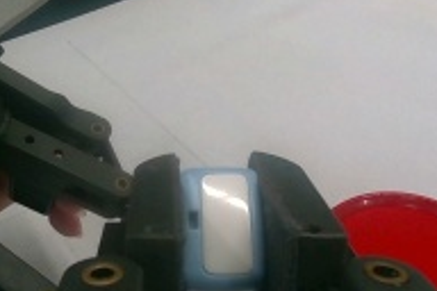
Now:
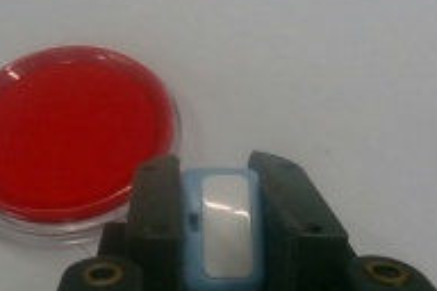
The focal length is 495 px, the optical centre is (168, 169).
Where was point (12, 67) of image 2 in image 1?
[344, 204]
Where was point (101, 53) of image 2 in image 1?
[420, 199]
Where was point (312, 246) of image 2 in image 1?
on the gripper
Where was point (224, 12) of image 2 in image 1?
out of view
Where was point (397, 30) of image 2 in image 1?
out of view
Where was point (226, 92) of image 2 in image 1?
out of view
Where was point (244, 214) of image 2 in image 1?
moved
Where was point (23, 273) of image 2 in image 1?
out of view
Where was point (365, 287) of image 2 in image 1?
on the gripper
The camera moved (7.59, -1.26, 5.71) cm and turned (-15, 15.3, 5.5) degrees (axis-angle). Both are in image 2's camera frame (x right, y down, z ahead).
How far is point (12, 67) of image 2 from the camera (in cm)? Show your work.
In image 1: (344, 204)
Lens distortion: small
With the camera's turn undone = (344, 204) rotated by (15, -15.3, -5.5) degrees = (203, 64)
Shift in x = 203 - 12 = 191 px
Pixels from centre = 203 - 168 = 35 px
Depth = (focal length * move right - pixels from centre * move ahead) / shift = (495 * 7.59 - 35 * 5.71) / 191 = (3757.05 - 199.85) / 191 = 3557.2 / 191 = 18.6 cm
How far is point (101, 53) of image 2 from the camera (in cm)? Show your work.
In image 1: (420, 199)
Lens distortion: small
With the camera's turn undone = (420, 199) rotated by (15, -15.3, -5.5) degrees = (269, 54)
Shift in x = 269 - 101 = 168 px
Pixels from centre = 269 - 168 = 101 px
Depth = (focal length * move right - pixels from centre * move ahead) / shift = (495 * 7.59 - 101 * 5.71) / 168 = (3757.05 - 576.71) / 168 = 3180.34 / 168 = 18.9 cm
